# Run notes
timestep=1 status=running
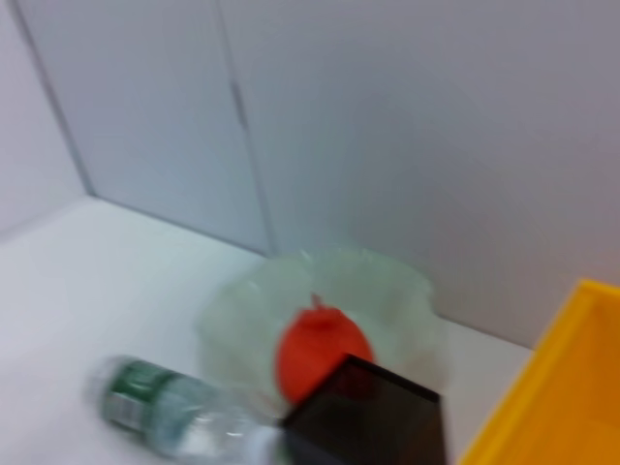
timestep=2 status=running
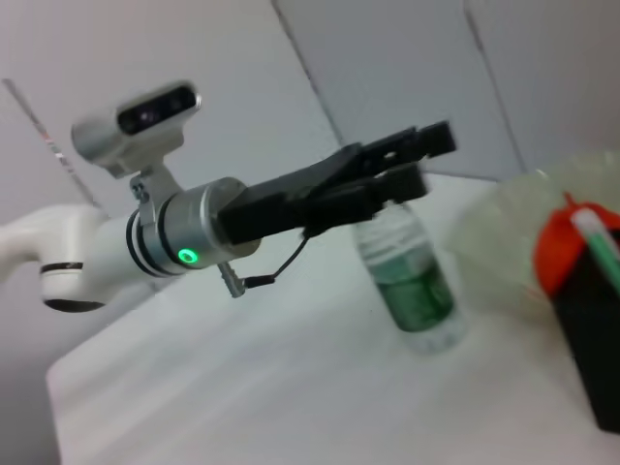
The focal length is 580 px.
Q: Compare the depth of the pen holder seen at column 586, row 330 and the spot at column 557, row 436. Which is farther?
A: Between the pen holder seen at column 586, row 330 and the spot at column 557, row 436, the one lying at greater depth is the spot at column 557, row 436.
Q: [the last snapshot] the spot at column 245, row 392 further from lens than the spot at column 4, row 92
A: no
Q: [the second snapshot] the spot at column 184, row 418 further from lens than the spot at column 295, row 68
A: no
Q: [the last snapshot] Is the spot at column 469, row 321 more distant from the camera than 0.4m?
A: yes
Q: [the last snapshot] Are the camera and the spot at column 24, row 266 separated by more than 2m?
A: no
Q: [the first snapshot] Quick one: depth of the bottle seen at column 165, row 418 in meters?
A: Measured from the camera, the bottle seen at column 165, row 418 is 0.458m away.
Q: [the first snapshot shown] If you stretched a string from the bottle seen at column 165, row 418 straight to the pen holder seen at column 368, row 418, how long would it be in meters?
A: The pen holder seen at column 368, row 418 lies at a distance from the bottle seen at column 165, row 418 of about 0.181m.
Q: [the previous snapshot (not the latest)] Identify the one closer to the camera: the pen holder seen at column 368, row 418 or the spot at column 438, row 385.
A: Checking the pen holder seen at column 368, row 418 against the spot at column 438, row 385, the one with less depth is the pen holder seen at column 368, row 418.
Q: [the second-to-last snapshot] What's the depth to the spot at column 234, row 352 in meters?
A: In camera coordinates, the spot at column 234, row 352 has a depth of 0.526m.
